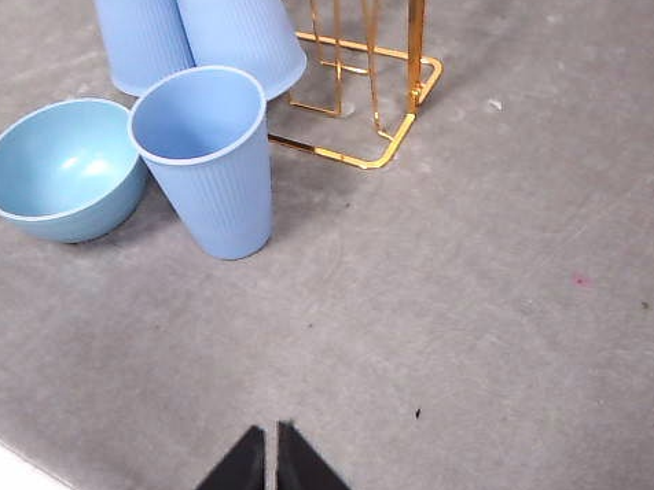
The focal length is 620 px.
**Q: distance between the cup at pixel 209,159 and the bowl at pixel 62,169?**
about 0.202 metres

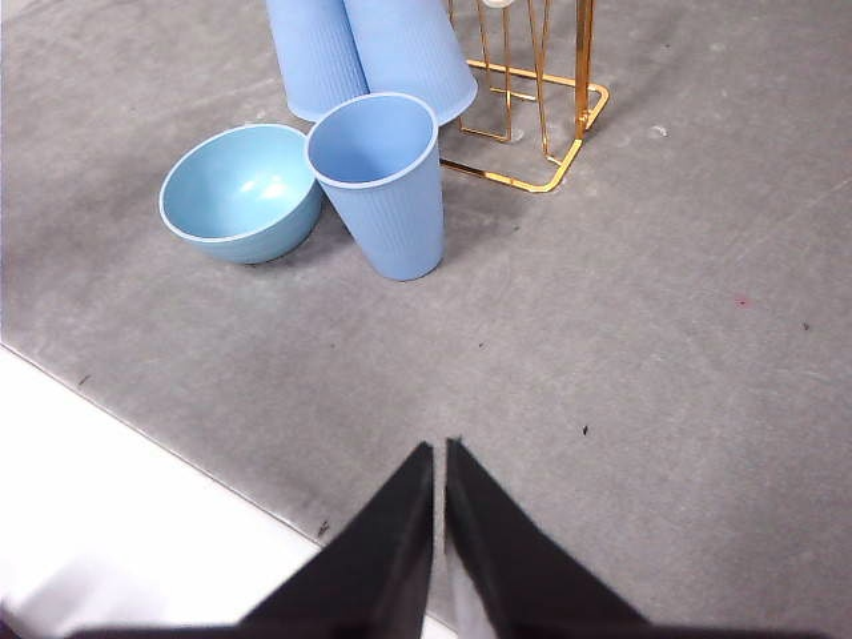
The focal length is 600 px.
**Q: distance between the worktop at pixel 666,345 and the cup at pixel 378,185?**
about 0.199 metres

